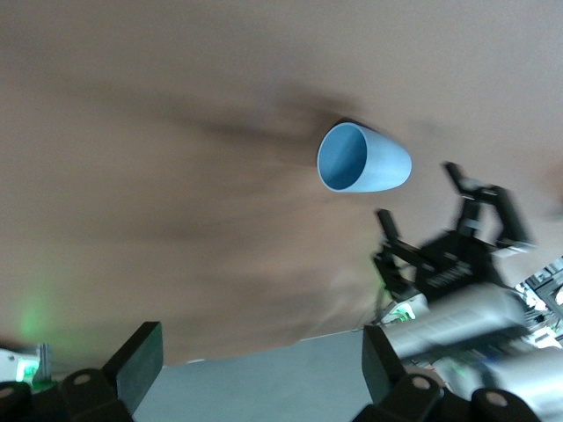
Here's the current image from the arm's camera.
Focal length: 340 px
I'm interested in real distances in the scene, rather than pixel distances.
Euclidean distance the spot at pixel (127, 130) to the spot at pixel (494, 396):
33.4 cm.
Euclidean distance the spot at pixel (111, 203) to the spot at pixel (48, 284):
16.9 cm.
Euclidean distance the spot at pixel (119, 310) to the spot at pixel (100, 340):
10.3 cm.
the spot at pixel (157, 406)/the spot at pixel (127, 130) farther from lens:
The spot at pixel (157, 406).
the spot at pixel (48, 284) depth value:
44.4 cm.
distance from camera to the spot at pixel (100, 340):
59.8 cm.
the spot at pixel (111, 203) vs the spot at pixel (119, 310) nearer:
The spot at pixel (111, 203).
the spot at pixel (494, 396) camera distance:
9.7 cm.
